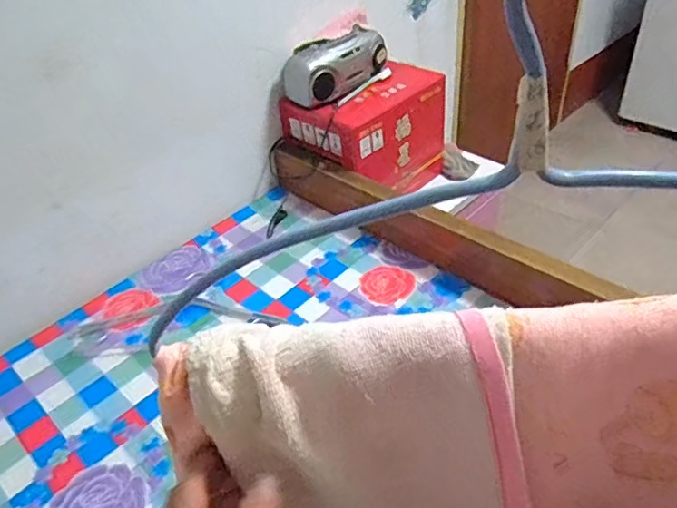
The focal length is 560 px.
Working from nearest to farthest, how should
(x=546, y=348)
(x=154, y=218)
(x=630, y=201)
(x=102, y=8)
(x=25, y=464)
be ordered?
1. (x=546, y=348)
2. (x=25, y=464)
3. (x=102, y=8)
4. (x=154, y=218)
5. (x=630, y=201)

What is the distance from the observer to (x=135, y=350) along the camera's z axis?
1082 mm

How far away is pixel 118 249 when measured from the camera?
117.7 centimetres

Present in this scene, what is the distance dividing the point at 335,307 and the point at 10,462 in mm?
597

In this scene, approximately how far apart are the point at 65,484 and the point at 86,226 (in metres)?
0.492

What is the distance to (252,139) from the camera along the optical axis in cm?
130.0

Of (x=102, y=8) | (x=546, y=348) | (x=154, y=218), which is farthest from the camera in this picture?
(x=154, y=218)

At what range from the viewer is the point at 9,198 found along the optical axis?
3.298 ft

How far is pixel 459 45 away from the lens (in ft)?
5.527

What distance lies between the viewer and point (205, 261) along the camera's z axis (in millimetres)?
1227

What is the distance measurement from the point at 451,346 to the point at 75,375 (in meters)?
0.918

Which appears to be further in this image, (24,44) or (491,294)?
(491,294)

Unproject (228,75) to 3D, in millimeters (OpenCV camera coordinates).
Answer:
(-239, -386, 1214)

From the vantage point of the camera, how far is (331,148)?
125.0 cm

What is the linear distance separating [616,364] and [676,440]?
0.082m

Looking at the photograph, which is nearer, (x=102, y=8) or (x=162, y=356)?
(x=162, y=356)

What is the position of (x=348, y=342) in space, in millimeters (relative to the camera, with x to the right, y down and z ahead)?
(6, 51, 324)

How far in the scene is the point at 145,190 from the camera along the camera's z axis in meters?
1.177

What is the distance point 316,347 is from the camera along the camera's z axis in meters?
0.327

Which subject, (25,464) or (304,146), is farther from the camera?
(304,146)

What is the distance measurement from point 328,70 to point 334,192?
0.870 feet

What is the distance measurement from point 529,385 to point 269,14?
110.6 cm

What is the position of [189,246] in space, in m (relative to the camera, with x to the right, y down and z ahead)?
(-0.333, -0.017, 1.252)
